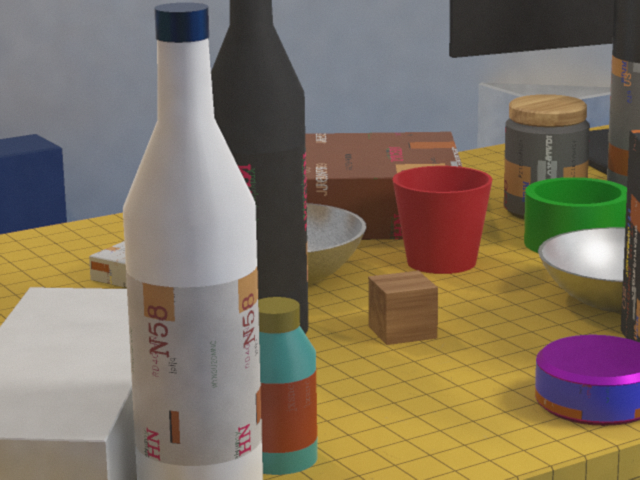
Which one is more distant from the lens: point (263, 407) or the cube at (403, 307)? The cube at (403, 307).
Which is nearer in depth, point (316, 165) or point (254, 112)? Point (254, 112).
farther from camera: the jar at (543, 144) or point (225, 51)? The jar at (543, 144).
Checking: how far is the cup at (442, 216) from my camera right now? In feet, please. Approx. 4.5 feet.
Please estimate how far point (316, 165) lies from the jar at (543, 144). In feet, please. Approx. 0.7 feet.
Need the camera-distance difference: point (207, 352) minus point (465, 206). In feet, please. Approx. -1.4 feet.
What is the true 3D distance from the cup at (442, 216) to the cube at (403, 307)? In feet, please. Approx. 0.5 feet.
